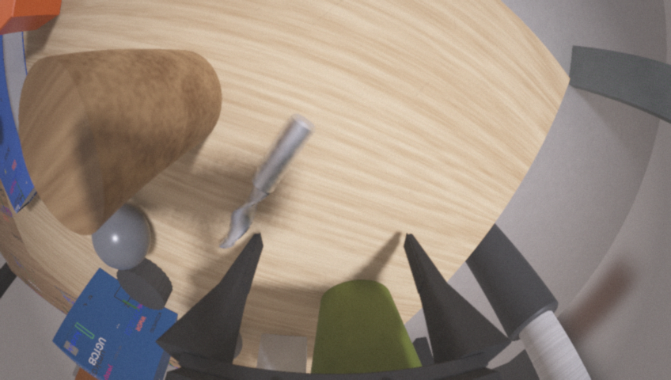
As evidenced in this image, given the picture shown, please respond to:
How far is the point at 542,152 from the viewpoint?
1.080 m

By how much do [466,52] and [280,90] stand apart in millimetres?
92

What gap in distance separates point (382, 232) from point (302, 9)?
4.91 inches

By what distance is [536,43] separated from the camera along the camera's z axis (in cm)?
8.6

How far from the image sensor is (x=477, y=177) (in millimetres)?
125

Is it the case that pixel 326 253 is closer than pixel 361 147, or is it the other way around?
pixel 361 147

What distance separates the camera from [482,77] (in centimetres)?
9.8

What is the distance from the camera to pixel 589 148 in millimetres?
1072

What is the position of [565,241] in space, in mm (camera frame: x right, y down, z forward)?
(2203, 497, 1520)

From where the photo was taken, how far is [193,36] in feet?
0.271

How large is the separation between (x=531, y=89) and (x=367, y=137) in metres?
0.106

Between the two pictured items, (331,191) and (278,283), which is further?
(278,283)

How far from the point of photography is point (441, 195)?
0.129 m

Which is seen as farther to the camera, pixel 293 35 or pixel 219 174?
pixel 219 174

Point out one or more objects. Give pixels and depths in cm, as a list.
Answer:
- cap (146, 284): 13.3 cm
- ball (123, 238): 9.5 cm
- box (119, 329): 12.5 cm
- block (282, 353): 17.6 cm
- cup (361, 331): 11.7 cm
- cylinder (111, 125): 3.5 cm

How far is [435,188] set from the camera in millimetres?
127

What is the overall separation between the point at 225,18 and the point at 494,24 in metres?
0.131

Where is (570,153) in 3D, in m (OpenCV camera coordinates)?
(1.625, -0.249, 1.090)
